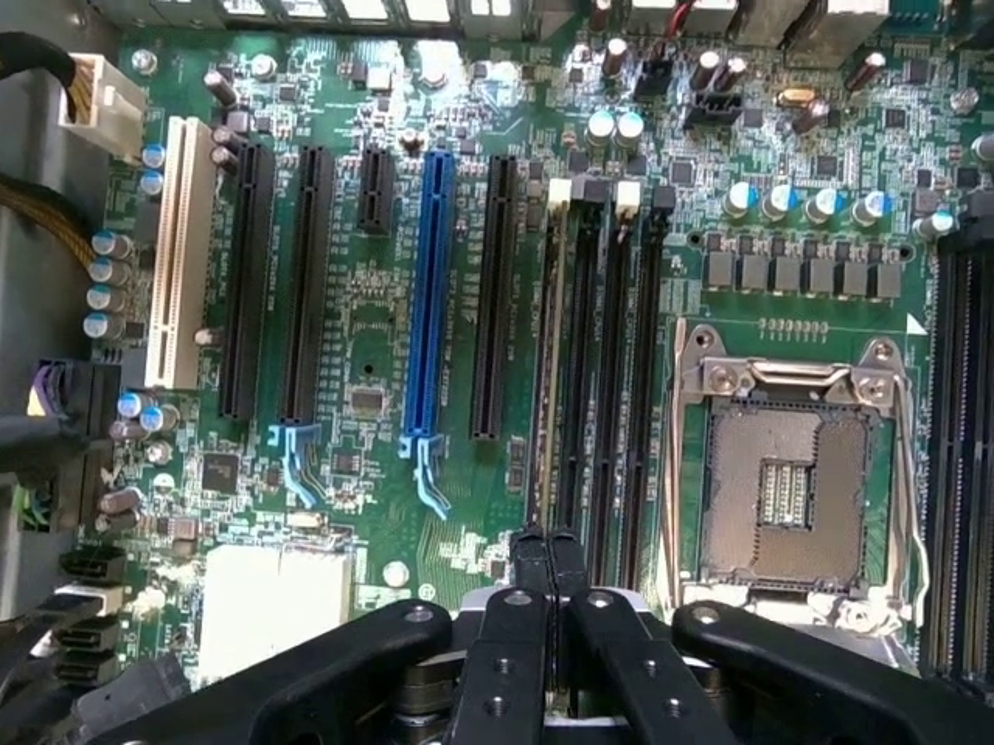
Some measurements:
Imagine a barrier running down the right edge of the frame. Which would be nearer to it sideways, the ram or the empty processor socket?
The empty processor socket.

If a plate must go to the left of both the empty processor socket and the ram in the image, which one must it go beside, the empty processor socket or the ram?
The ram.

